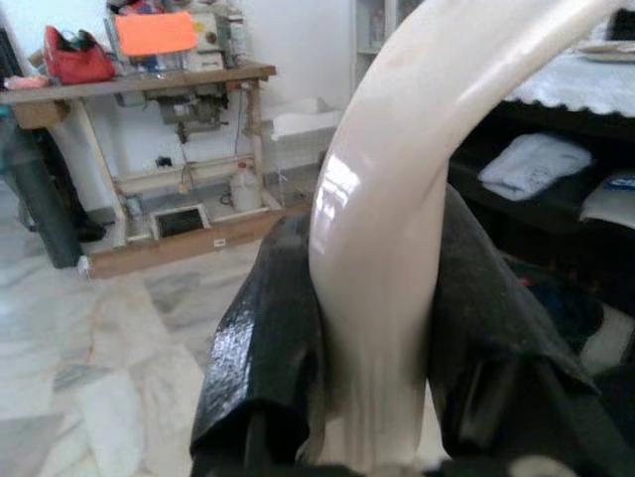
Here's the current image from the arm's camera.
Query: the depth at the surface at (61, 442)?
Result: 37.9 in
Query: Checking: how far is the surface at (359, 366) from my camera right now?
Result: 2.8 in
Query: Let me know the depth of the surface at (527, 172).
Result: 37.9 in
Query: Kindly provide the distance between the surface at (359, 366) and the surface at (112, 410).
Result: 46.7 in
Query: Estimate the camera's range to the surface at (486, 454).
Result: 3.2 in
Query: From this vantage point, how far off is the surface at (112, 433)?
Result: 38.4 in
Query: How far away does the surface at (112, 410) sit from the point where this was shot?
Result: 40.6 in
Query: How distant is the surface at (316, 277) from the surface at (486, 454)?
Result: 2.1 in
